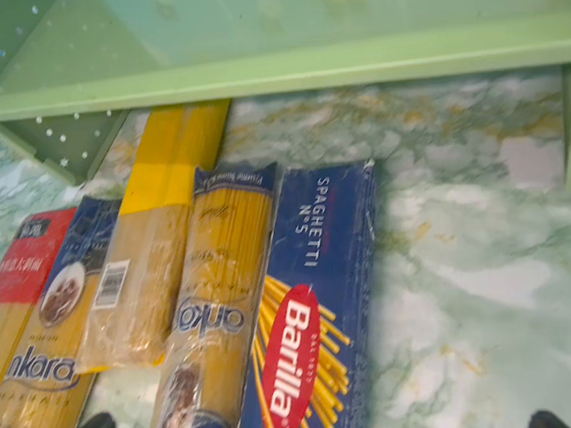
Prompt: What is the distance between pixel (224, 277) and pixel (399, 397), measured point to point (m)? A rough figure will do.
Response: 0.14

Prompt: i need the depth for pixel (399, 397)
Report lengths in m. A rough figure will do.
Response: 0.25

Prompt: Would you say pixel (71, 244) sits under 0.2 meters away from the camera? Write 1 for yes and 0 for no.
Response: 0

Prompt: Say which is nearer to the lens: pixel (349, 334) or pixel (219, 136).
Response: pixel (349, 334)

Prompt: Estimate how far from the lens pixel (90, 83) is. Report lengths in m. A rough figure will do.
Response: 0.34

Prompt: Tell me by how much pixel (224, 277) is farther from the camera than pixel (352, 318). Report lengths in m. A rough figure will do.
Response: 0.06

